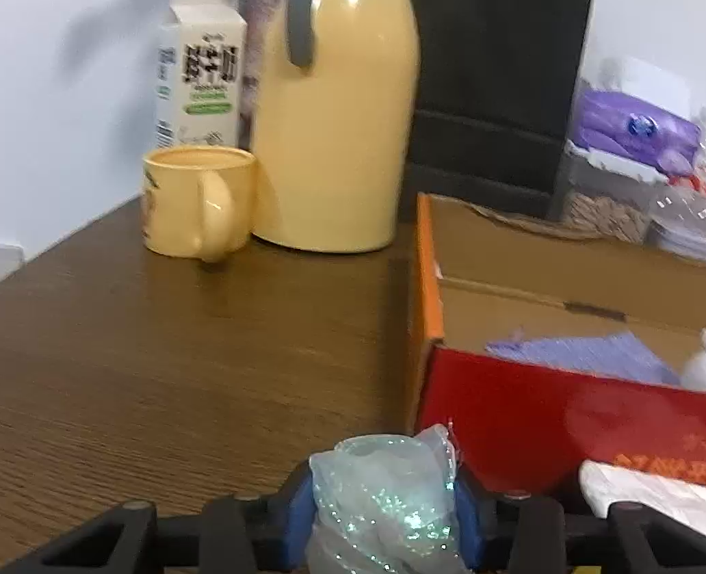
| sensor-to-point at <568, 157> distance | 523 mm |
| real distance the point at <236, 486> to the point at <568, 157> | 491 mm |
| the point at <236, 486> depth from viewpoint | 198 mm |
